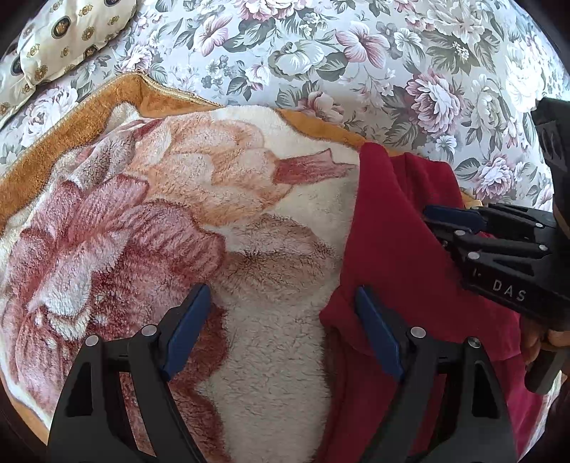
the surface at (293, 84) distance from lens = 22.9 cm
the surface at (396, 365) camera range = 6.0 cm
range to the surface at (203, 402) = 8.5 cm
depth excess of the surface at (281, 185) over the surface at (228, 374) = 7.8 cm
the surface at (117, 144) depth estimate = 16.7 cm
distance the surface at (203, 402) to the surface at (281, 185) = 16.1 cm
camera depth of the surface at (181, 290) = 11.7 cm
